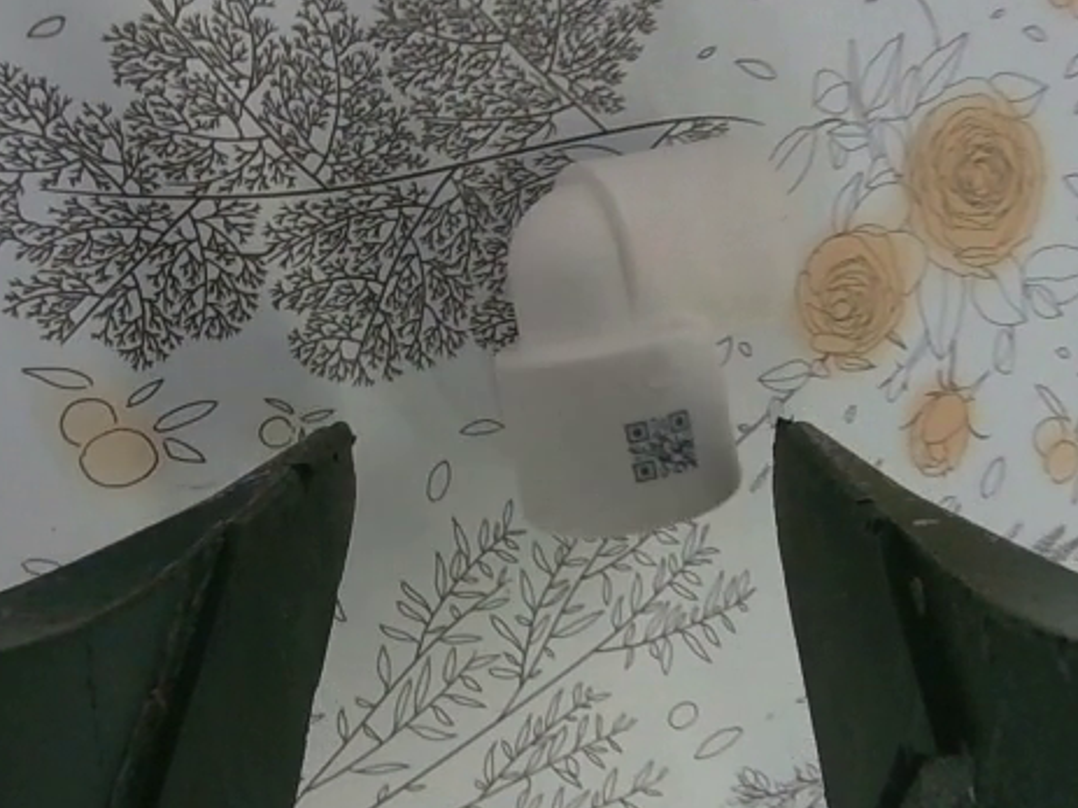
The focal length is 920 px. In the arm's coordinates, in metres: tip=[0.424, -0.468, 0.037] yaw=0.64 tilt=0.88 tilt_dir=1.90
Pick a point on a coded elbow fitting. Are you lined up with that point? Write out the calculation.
Coded elbow fitting: at (632, 355)
Where the gripper would land, going straight down: (562, 453)
Error right in the picture ~ 0.005 m
Error up in the picture ~ 0.017 m
Picture right, in the arm's axes = (cos(yaw), sin(yaw)) = (cos(0.64), sin(0.64)) = (0.802, 0.597)
Picture up, in the arm's axes = (-sin(yaw), cos(yaw)) = (-0.597, 0.802)
Move = error right * picture right + error up * picture up = 0.005 * (0.802, 0.597) + 0.017 * (-0.597, 0.802) = (-0.006, 0.017) m
Target = tip + move = (0.424, -0.468) + (-0.006, 0.017) = (0.418, -0.451) m
Length of the move = sqrt((-0.006)**2 + 0.017**2) = 0.018 m
Lined up (within 0.02 m)? 0.018 < 0.02, so yes
